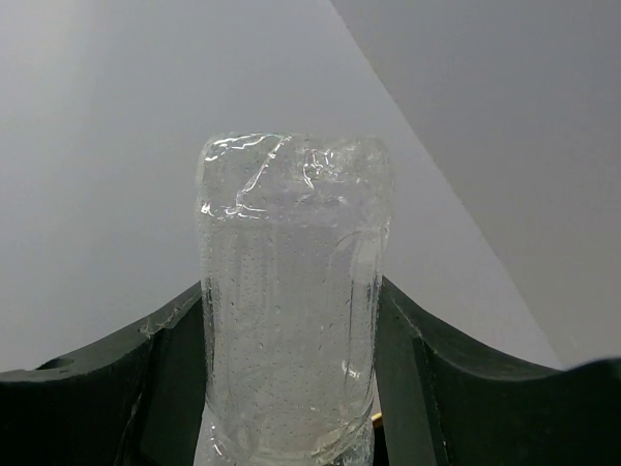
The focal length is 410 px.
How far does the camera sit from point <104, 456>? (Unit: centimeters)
6.7 cm
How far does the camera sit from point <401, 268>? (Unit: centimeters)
52.8 cm
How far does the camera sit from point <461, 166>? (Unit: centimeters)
51.7 cm
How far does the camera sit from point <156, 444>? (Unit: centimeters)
8.7 cm
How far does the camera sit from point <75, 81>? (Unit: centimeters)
40.1 cm
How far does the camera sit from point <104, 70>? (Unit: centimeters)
40.4 cm
